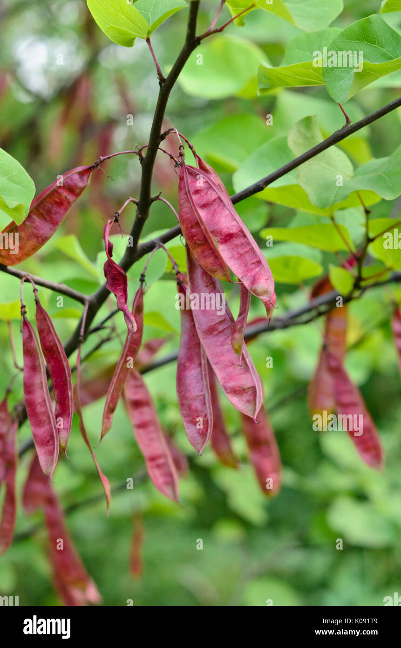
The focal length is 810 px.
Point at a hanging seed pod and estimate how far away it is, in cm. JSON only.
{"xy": [193, 378], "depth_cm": 39.7}
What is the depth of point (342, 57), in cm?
38.8
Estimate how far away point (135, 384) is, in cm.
45.8
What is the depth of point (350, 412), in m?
0.541
